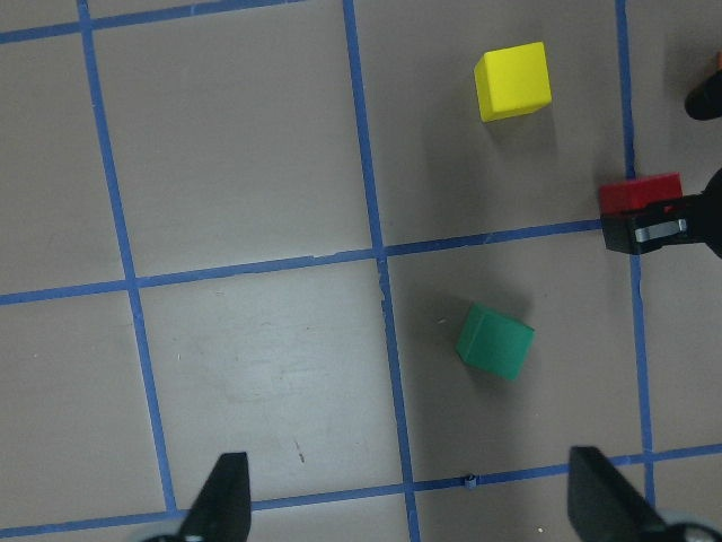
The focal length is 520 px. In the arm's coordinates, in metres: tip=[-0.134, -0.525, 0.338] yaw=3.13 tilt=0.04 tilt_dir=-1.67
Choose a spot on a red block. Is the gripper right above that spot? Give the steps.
Red block: at (635, 194)
Going straight down, the gripper lands at: (378, 307)
Error right in the picture ≈ 0.217 m
Error up in the picture ≈ 0.099 m
Picture right, in the arm's axes = (cos(yaw), sin(yaw)) = (cos(3.13), sin(3.13)) = (-1.000, 0.012)
Picture up, in the arm's axes = (-sin(yaw), cos(yaw)) = (-0.012, -1.000)
Move = error right × picture right + error up × picture up = 0.217 × (-1.000, 0.012) + 0.099 × (-0.012, -1.000) = (-0.218, -0.096) m
New position = tip + move = (-0.134, -0.525) + (-0.218, -0.096) = (-0.352, -0.621) m
Length of the move = √((-0.218)² + (-0.096)²) = 0.238 m
Lined up (within 0.02 m)? 0.238 ≥ 0.02, so no
